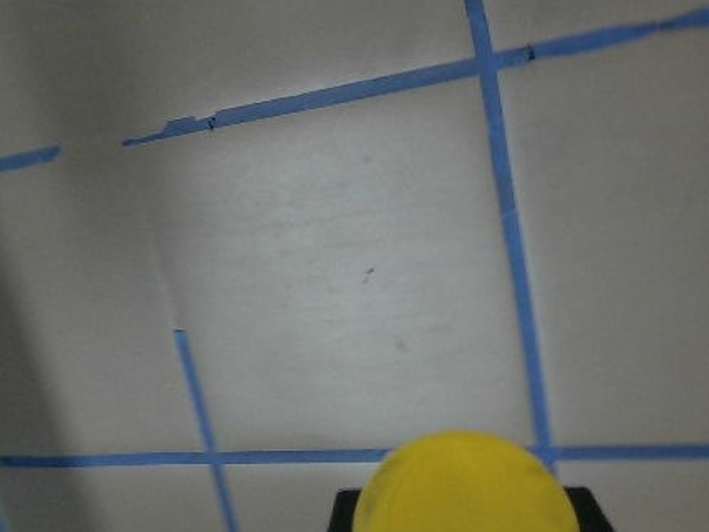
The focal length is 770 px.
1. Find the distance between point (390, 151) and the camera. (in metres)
0.456
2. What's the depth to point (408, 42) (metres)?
0.437
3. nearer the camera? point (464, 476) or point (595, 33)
point (464, 476)
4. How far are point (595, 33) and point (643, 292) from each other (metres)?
0.145
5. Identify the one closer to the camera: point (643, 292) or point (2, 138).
point (643, 292)
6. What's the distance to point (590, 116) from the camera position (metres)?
0.410
